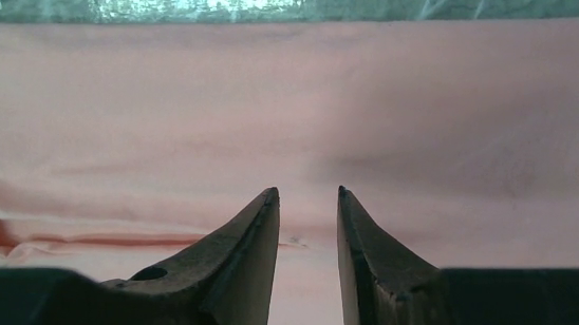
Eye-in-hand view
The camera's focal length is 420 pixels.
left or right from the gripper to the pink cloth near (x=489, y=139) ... Right
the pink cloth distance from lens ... 7.1 inches
